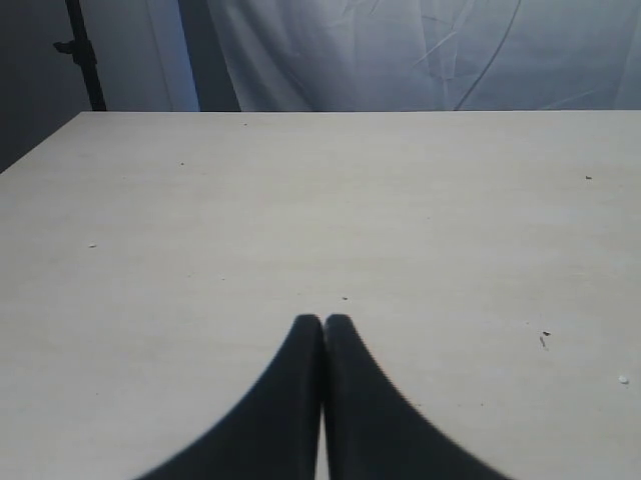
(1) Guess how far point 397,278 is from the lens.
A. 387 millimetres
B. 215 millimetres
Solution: A.
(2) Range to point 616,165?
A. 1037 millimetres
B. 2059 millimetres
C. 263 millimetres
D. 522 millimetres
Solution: D.
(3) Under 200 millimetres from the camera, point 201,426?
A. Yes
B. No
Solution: B.
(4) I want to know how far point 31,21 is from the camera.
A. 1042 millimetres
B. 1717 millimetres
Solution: A.
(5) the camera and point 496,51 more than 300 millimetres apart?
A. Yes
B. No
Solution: A.
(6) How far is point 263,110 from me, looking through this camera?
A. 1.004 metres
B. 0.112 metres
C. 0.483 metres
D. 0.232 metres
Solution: A.
